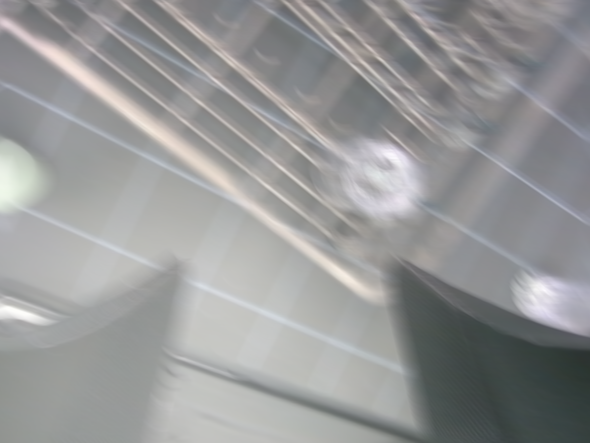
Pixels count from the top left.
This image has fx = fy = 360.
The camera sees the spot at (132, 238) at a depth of 408 mm.
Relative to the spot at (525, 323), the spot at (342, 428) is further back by 411 mm.
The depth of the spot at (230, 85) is 415 mm.
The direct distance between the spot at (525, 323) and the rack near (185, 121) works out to 395 mm.
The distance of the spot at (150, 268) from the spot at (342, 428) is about 336 mm.
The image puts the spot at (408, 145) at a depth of 476 mm.
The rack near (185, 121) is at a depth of 408 mm.
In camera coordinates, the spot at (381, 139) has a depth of 466 mm.
